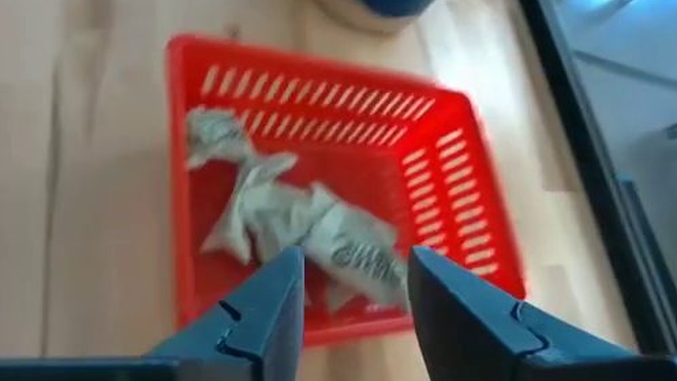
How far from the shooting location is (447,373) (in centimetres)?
8.3

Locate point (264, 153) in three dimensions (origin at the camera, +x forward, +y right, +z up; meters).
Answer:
(0.219, -0.037, 0.018)

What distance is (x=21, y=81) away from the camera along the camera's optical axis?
0.178 m

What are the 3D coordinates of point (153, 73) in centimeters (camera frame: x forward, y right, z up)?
(20.9, -8.8, 5.6)

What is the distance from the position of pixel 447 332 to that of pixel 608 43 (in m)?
2.943

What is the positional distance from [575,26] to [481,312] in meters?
2.767

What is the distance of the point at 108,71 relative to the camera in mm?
199

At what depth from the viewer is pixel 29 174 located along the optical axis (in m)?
0.168

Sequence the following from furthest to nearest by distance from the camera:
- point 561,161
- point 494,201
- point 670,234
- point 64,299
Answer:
1. point 670,234
2. point 561,161
3. point 494,201
4. point 64,299

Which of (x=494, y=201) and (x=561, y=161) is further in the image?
(x=561, y=161)

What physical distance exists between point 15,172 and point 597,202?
37.1 centimetres

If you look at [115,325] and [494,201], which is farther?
[494,201]

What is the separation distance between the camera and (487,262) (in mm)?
213

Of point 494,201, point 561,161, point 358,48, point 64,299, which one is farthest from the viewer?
point 561,161

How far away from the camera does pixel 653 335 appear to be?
31.2 cm

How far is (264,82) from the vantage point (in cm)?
18.7

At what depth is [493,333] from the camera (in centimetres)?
6.5

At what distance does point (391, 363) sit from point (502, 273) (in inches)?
2.71

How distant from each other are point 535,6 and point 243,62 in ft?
1.086

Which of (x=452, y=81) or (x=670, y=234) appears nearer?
(x=452, y=81)

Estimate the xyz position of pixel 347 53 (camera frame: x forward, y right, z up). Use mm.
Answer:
(278, 5, 85)

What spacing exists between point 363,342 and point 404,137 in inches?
4.38

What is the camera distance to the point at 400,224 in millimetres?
247
